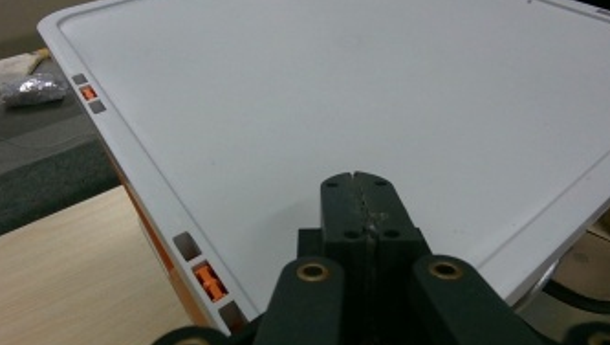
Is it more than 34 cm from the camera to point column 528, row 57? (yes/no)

No.

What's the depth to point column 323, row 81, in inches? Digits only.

6.9

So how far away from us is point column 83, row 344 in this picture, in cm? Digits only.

26.4

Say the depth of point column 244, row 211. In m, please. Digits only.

0.106

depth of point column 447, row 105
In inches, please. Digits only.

6.3

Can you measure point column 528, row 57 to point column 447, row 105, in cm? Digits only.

5.5

